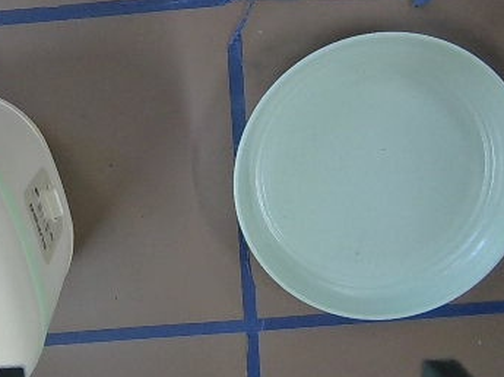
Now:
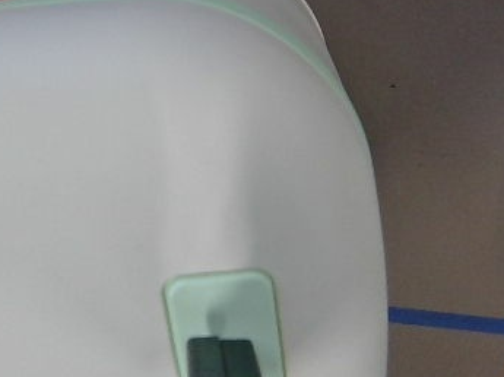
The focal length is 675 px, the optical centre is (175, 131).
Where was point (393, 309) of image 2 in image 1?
[153, 327]
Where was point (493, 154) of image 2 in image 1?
[186, 201]
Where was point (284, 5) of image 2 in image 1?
out of view
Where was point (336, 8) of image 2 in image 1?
[62, 119]
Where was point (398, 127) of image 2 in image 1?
[121, 193]
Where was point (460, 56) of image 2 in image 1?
[147, 139]
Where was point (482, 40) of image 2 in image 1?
[157, 127]
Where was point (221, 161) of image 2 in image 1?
out of view
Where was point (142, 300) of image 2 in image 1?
out of view
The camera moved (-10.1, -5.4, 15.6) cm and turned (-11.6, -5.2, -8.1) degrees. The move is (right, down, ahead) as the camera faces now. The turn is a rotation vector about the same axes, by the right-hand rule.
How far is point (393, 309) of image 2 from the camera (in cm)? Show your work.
In image 1: (153, 327)
Lens distortion: small
Without the rotation = (153, 327) rotated by (11.6, 5.2, 8.1) degrees = (197, 185)
Shift in x = 197 - 393 = -196 px
Pixels from centre = 197 - 175 = 22 px
Depth = (focal length · move right - pixels from centre · move ahead) / shift = (675 · (-10.1) - 22 · 15.6) / (-196) = (-6817.5 - 343.2) / (-196) = -7160.7 / (-196) = 36.5 cm
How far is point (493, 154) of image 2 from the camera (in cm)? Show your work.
In image 1: (186, 201)
Lens distortion: small
Without the rotation = (186, 201) rotated by (11.6, 5.2, 8.1) degrees = (247, 69)
Shift in x = 247 - 493 = -246 px
Pixels from centre = 247 - 175 = 72 px
Depth = (focal length · move right - pixels from centre · move ahead) / shift = (675 · (-10.1) - 72 · 15.6) / (-246) = (-6817.5 - 1123.2) / (-246) = -7940.7 / (-246) = 32.3 cm
